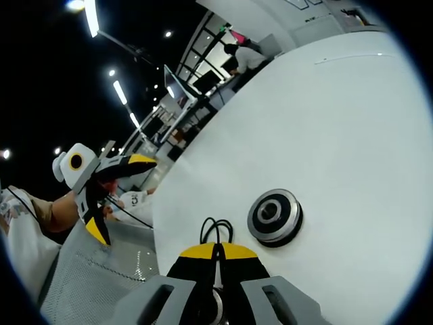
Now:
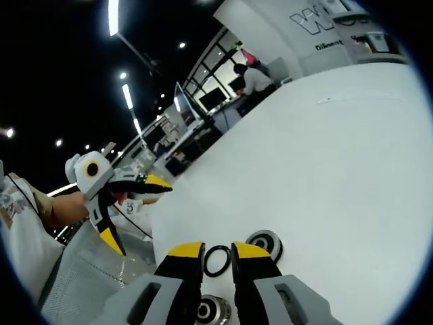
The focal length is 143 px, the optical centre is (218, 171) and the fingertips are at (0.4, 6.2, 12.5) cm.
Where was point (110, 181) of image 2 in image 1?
[97, 171]
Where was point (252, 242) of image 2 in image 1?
[260, 207]
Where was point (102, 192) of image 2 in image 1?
[91, 184]
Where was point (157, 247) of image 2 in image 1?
[158, 237]
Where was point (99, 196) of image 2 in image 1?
[87, 188]
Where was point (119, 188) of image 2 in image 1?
[107, 177]
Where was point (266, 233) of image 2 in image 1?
[278, 193]
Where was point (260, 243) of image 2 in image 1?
[271, 207]
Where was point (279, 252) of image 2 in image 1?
[299, 218]
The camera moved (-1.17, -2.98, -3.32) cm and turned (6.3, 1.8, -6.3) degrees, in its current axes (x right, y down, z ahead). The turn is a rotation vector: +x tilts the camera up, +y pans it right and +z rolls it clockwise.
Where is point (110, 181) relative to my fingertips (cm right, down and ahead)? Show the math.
Same point in image 1: (97, 171)
Lens distortion: too large to triangulate
Depth: about 20.5 cm
Right of the camera: about -19.4 cm
Down from the camera: about 1.8 cm
Offset = (right, down, depth) - fingertips = (-19.4, 1.8, 20.5) - (0.4, 6.2, 12.5) = (-19.8, -4.4, 8.0) cm
If I closed now, would that point be between the fingertips? no
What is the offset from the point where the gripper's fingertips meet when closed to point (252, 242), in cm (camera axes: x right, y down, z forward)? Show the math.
Same point in image 1: (260, 207)
Lens distortion: too large to triangulate
Depth: about 14.0 cm
Right of the camera: about 3.8 cm
Down from the camera: about 7.7 cm
Offset = (right, down, depth) - fingertips = (3.8, 7.7, 14.0) - (0.4, 6.2, 12.5) = (3.4, 1.5, 1.5) cm
If I closed now, would that point be between the fingertips? maybe
